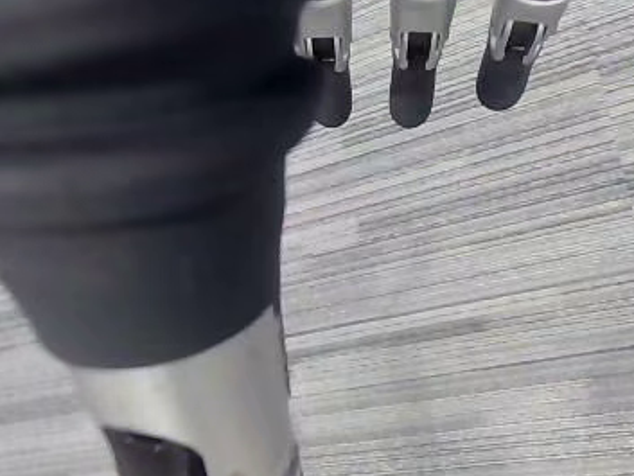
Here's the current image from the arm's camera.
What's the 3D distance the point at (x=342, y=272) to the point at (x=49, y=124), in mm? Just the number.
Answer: 556
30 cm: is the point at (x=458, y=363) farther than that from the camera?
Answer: yes
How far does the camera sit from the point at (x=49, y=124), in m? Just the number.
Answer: 0.048
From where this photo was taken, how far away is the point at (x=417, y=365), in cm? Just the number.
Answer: 54.9
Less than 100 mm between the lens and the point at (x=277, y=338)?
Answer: yes
